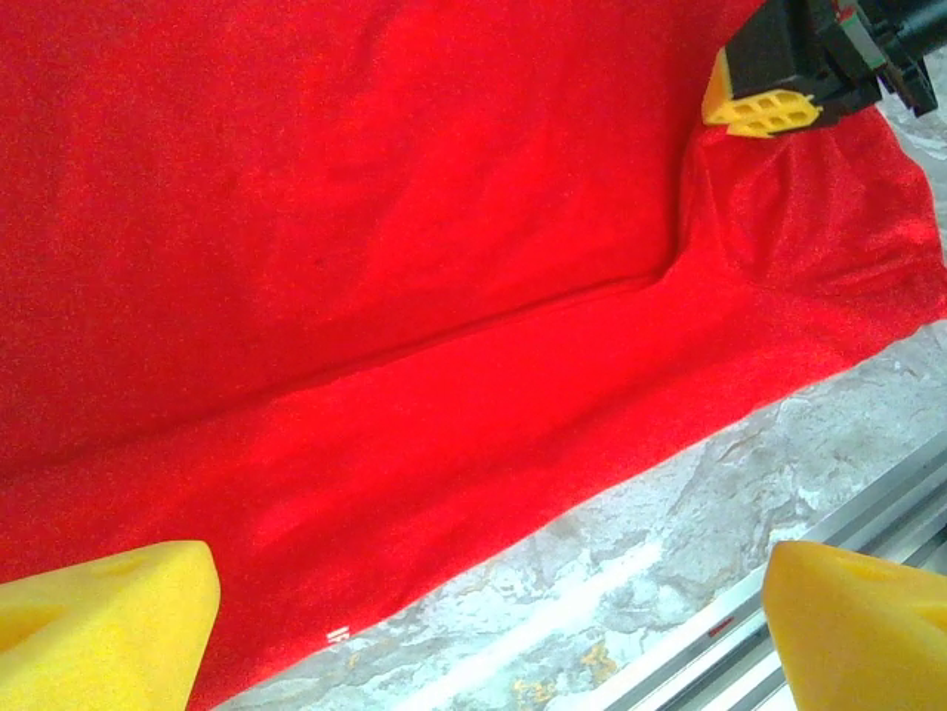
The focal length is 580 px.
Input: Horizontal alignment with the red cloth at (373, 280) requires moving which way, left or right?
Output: left
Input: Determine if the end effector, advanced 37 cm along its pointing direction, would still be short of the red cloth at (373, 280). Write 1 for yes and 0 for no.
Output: 0
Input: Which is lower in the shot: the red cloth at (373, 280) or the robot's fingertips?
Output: the robot's fingertips
